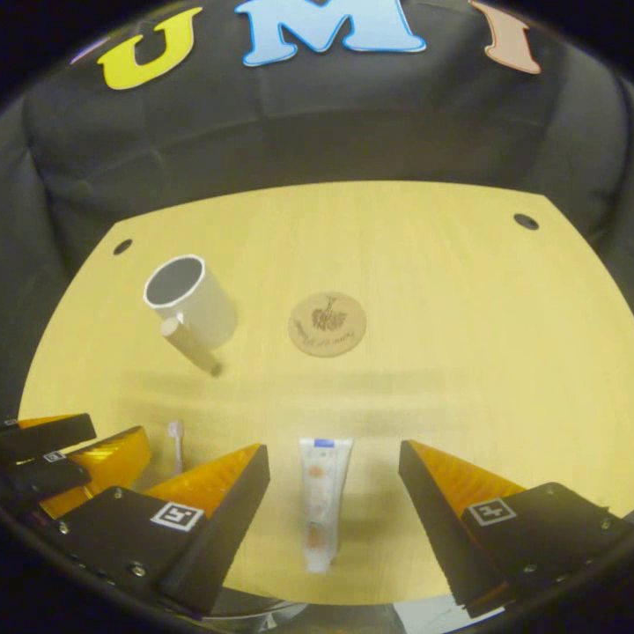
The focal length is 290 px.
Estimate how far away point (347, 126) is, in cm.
31.1
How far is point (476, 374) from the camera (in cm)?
17.9
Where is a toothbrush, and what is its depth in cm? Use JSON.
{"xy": [178, 425], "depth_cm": 19.9}
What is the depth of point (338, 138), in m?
0.33
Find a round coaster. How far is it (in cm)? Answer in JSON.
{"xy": [327, 318], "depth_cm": 21.9}
